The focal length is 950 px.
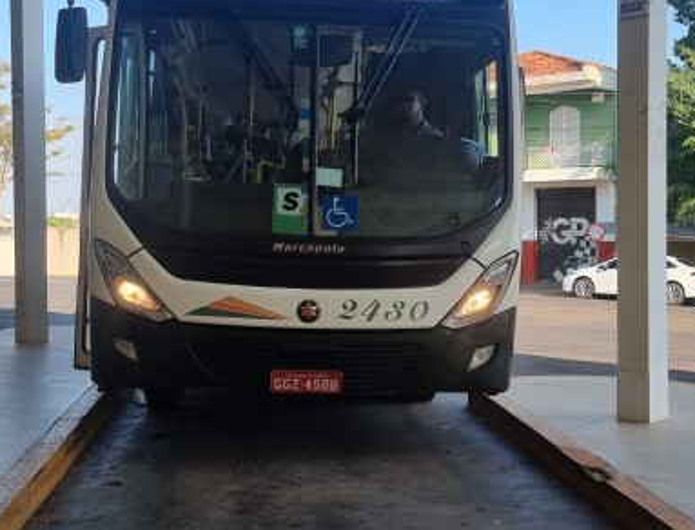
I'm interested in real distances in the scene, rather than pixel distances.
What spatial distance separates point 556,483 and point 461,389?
0.84 m

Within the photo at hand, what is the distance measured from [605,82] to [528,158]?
3.87m

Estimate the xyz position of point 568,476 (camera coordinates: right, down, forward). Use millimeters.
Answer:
(1366, 1302, 5960)

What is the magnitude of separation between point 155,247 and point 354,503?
1.90 m

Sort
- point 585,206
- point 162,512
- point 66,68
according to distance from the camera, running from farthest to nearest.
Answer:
point 585,206
point 66,68
point 162,512

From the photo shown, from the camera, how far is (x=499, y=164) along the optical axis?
238 inches

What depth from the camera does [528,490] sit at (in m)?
5.90

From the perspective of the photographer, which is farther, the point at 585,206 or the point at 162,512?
the point at 585,206

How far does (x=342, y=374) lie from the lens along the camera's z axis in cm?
573

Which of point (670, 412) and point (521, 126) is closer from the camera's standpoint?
point (521, 126)

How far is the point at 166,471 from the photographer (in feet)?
20.4

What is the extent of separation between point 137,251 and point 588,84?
31.0 m

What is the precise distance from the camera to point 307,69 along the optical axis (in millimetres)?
5823

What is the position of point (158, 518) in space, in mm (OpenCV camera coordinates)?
(-1039, 1388, 5271)

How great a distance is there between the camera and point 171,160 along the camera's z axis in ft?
19.0

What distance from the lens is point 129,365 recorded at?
581 cm

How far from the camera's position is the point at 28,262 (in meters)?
10.5

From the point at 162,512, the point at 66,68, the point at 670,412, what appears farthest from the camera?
the point at 670,412

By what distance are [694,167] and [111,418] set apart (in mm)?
21150

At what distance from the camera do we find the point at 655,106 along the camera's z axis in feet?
21.9

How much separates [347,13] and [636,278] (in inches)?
111

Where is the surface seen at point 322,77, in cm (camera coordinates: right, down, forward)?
(-16, -116, 581)

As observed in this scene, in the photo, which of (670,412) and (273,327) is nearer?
(273,327)
